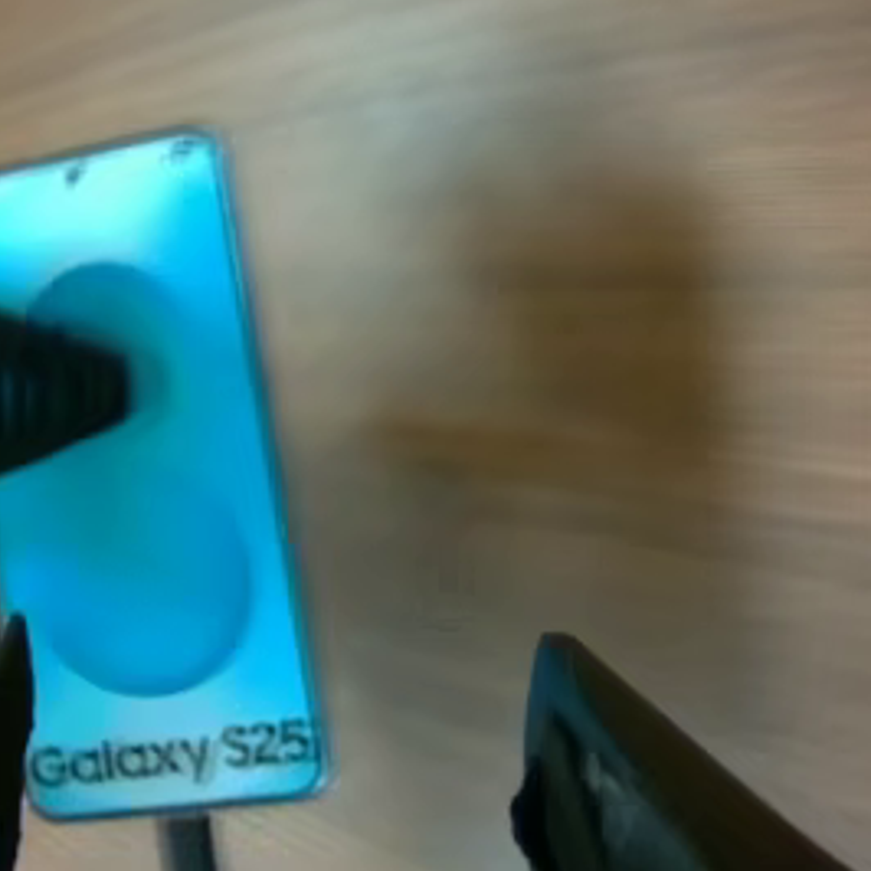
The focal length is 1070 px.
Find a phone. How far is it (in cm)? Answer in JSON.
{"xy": [86, 240], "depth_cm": 23.3}
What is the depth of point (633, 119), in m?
0.28
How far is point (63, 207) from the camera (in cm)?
23.5
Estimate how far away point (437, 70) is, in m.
0.33
